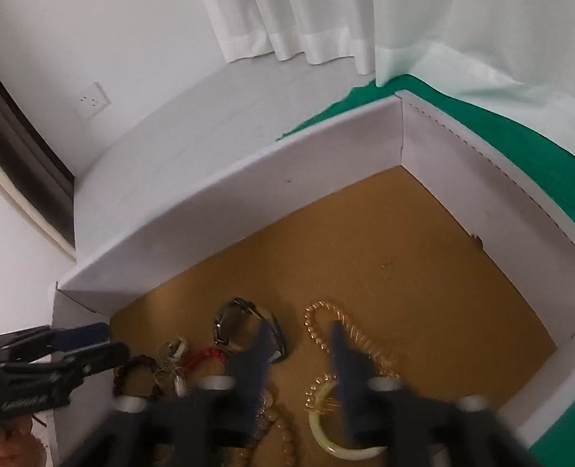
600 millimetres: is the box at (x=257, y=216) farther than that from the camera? No.
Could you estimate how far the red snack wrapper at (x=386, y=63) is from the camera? No red snack wrapper in view.
